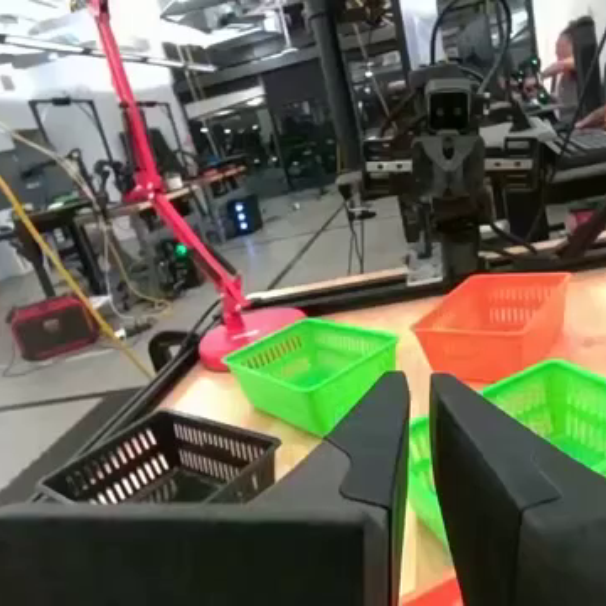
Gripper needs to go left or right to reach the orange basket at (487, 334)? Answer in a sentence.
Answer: From the hand's current position, the orange basket at (487, 334) is to the right.
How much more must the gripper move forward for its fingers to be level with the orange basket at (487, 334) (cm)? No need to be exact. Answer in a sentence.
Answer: Ignoring sideways offset, the orange basket at (487, 334) is ahead of the fingertips along the gripper's pointing direction by 34 cm.
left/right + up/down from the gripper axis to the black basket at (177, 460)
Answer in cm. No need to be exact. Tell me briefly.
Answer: You'd move 17 cm to the left and 23 cm down.
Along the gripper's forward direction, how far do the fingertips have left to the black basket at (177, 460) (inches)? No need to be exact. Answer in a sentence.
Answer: To be level with the black basket at (177, 460), the gripper must still advance 12 in.
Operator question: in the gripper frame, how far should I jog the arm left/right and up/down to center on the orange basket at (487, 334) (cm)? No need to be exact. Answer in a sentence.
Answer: The gripper should go 9 cm to the right and 13 cm down.
